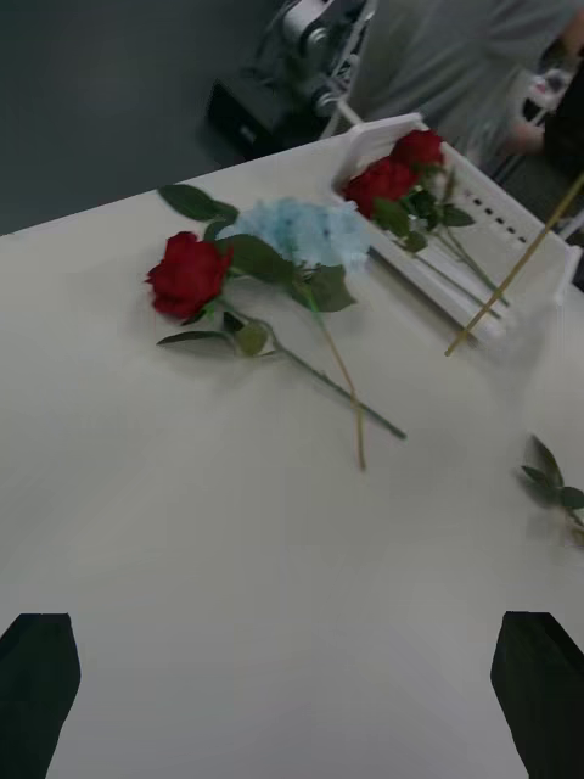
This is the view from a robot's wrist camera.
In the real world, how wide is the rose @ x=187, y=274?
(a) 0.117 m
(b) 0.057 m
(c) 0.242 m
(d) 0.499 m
b
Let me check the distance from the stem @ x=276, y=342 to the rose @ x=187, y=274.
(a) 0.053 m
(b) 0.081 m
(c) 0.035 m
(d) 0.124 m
d
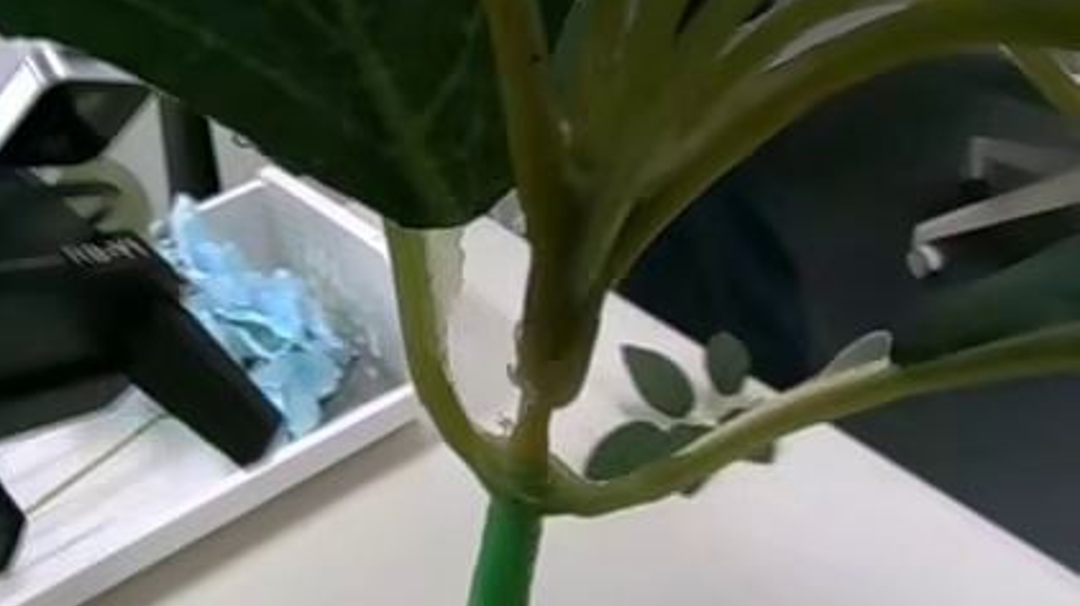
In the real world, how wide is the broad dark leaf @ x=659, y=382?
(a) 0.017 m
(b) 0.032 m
b
